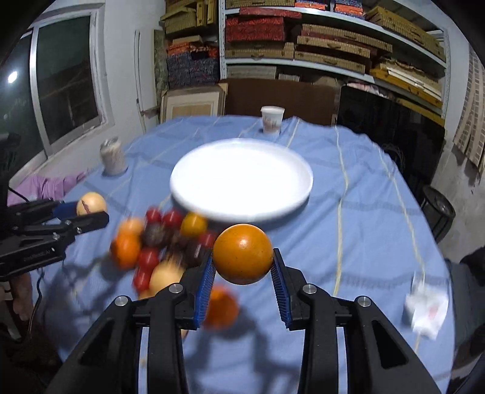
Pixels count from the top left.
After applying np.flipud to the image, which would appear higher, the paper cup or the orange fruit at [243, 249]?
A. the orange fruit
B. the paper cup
A. the orange fruit
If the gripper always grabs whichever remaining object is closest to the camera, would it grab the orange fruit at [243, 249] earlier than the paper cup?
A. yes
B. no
A. yes
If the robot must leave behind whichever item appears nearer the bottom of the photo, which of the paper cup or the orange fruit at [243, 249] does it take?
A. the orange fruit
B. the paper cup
B. the paper cup
